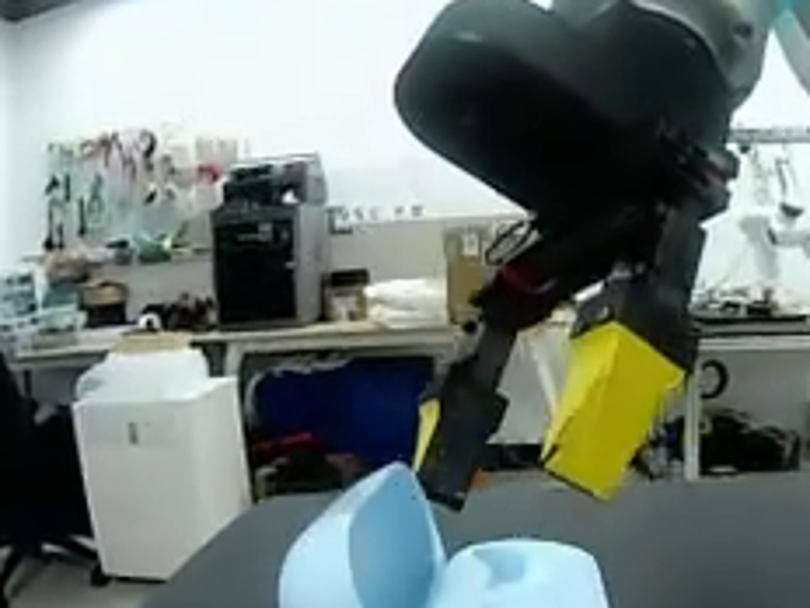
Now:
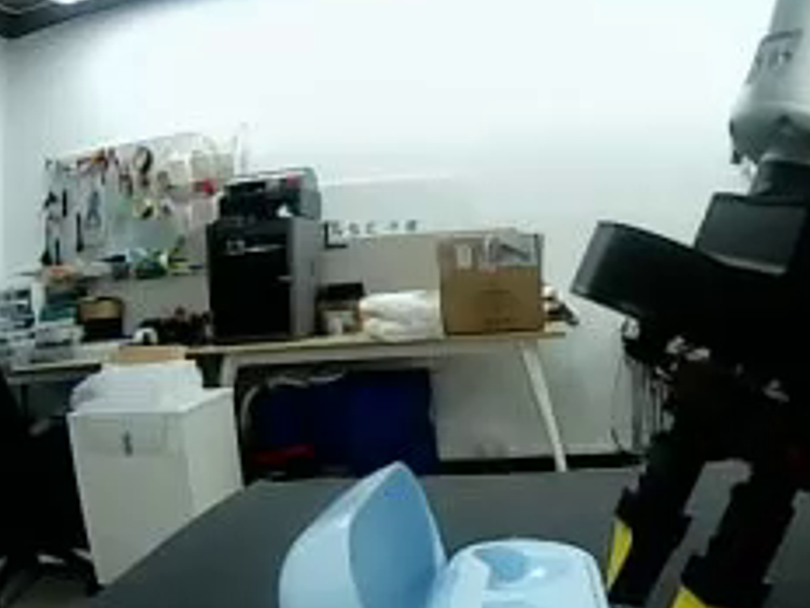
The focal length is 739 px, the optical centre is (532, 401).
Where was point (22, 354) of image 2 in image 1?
[25, 341]
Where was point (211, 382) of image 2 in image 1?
[215, 370]
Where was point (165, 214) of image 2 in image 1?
[169, 199]
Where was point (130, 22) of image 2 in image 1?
[136, 4]
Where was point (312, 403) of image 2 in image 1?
[316, 390]
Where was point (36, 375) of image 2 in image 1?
[39, 362]
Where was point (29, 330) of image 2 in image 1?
[32, 316]
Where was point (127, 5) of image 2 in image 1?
out of view
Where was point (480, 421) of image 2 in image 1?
hidden
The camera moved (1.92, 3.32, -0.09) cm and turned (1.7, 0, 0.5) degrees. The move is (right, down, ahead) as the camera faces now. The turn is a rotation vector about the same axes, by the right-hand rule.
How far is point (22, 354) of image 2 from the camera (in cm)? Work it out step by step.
Same point in image 1: (25, 341)
Lens distortion: too large to triangulate
Depth: about 273.8 cm
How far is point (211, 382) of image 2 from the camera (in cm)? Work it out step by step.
Same point in image 1: (215, 370)
Lens distortion: too large to triangulate
Depth: about 267.8 cm
